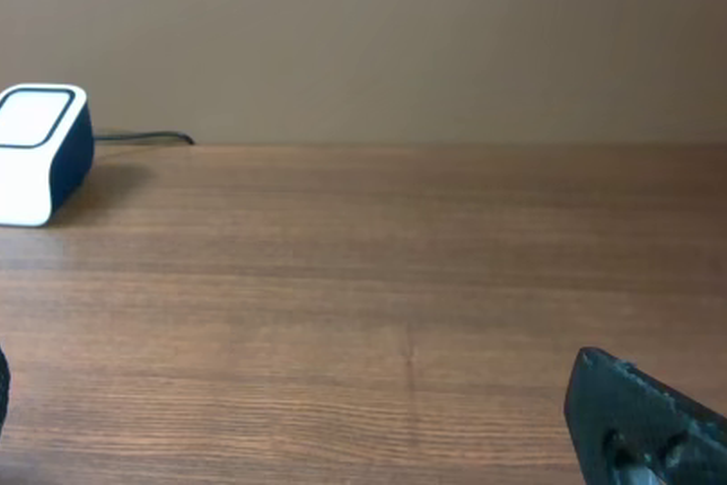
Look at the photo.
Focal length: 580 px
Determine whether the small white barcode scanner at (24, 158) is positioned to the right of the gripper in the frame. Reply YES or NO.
NO

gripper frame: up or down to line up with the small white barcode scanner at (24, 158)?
down

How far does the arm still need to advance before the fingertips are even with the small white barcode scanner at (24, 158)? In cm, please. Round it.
about 36 centimeters

